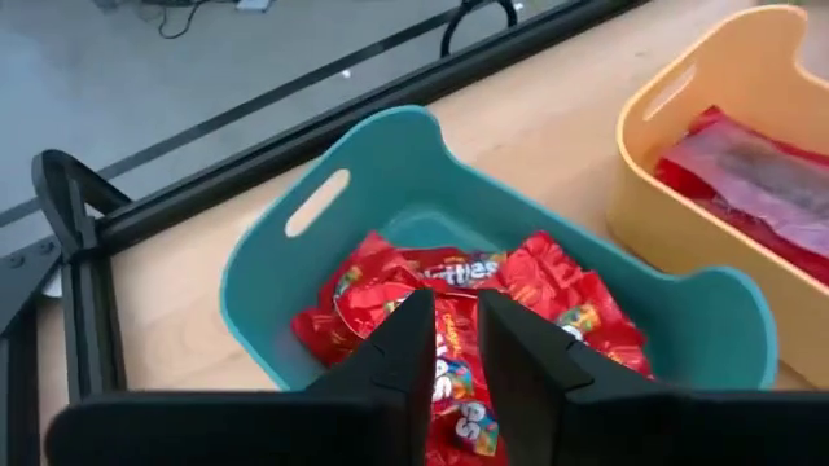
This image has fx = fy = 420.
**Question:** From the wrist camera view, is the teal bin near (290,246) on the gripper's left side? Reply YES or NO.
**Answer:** YES.

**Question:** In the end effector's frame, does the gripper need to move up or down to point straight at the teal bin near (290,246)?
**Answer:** Down.

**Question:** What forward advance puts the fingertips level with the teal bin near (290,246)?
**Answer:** 10.8 centimetres.

